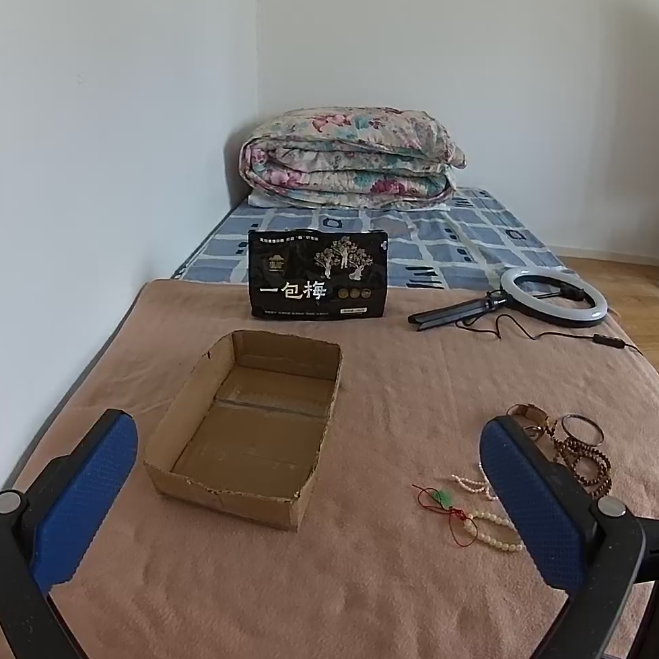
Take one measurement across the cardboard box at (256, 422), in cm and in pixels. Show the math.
Real size ≈ 18.2 cm
Opposite edges: (172, 401), (323, 439)
Size in the image = √((323 − 172)² + (439 − 401)²) = 156 px
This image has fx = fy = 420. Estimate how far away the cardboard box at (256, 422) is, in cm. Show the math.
Depth = focal length × real size ÷ size in the image = 420 × 18.2 ÷ 156 = 49.0 cm
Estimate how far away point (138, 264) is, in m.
0.770
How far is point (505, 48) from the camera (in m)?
1.407
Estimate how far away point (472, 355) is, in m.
0.615
